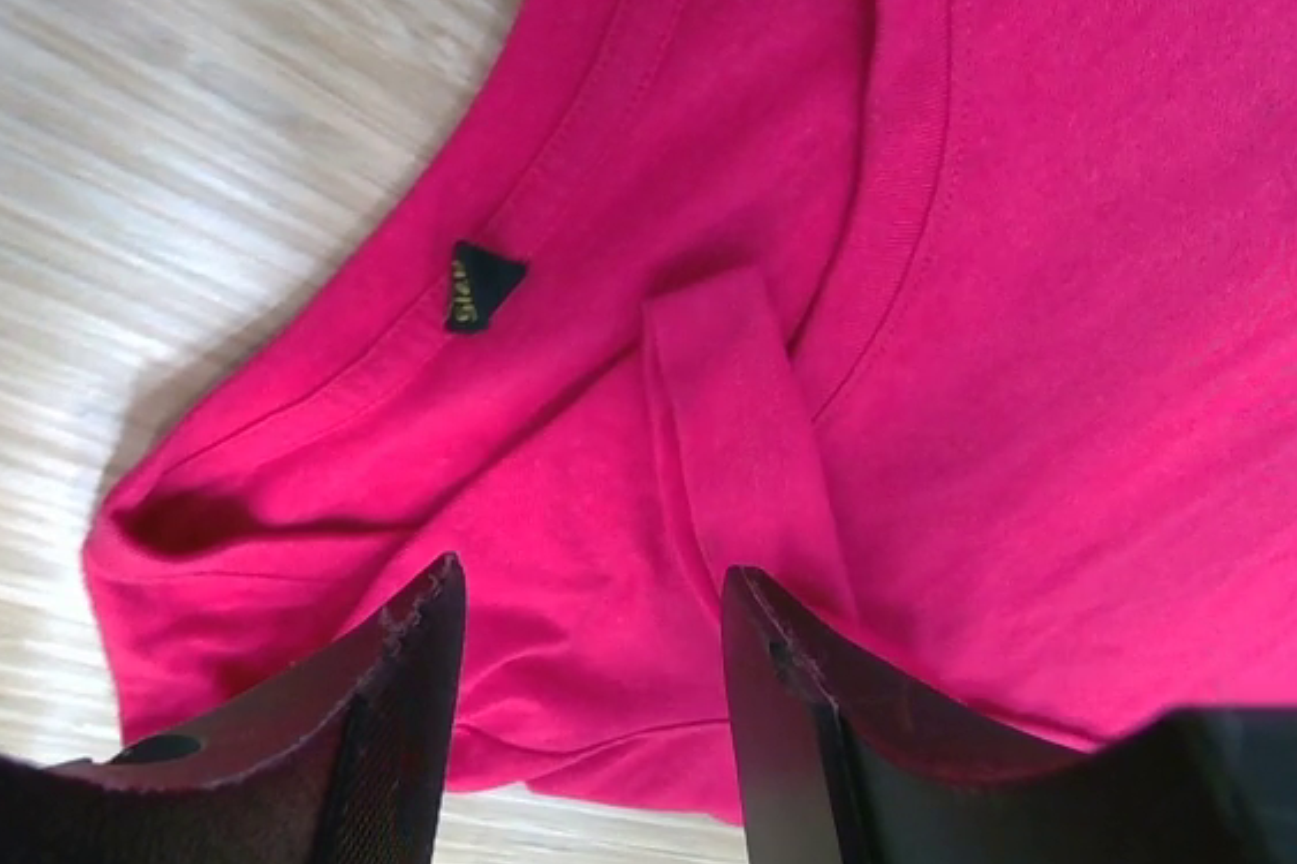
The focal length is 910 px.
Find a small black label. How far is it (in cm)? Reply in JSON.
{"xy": [487, 275], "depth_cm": 15.3}
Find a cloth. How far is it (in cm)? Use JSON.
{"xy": [927, 226], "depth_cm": 17.1}
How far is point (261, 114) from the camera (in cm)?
13.5
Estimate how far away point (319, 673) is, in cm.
9.5
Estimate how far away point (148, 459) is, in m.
0.166
